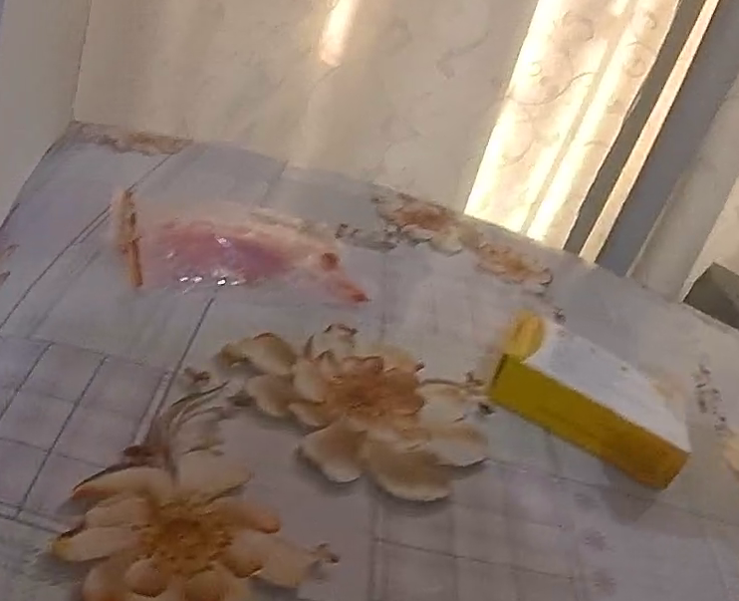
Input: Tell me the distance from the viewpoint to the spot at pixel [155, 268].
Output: 0.34 metres.
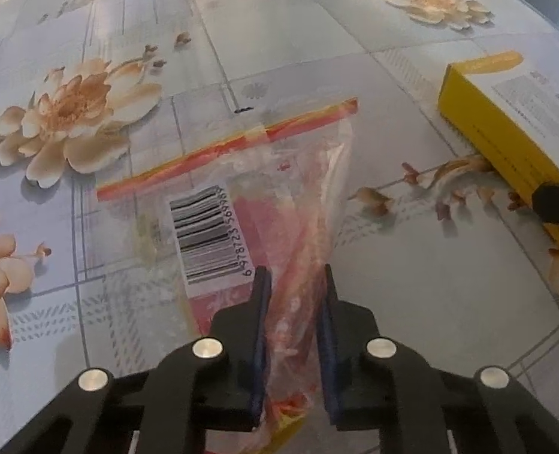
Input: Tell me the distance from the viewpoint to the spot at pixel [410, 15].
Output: 0.25 metres.
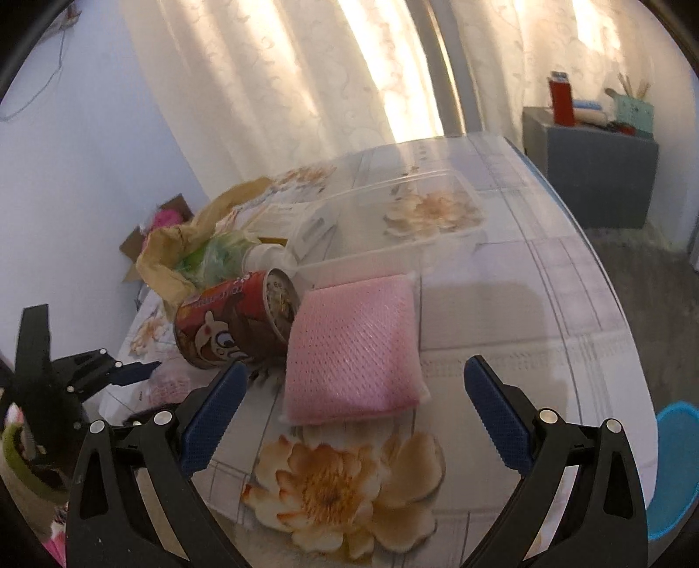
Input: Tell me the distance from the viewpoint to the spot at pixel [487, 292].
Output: 0.19 metres.
